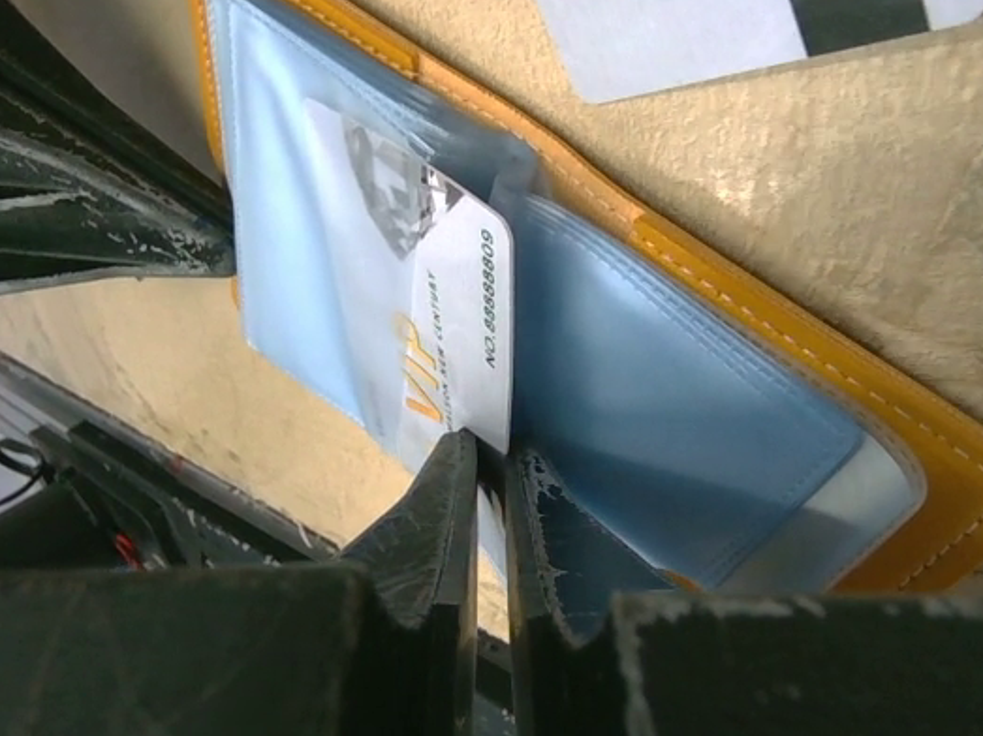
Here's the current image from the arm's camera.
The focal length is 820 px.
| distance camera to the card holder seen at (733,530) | 114 millimetres |
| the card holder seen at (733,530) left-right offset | 34 millimetres right |
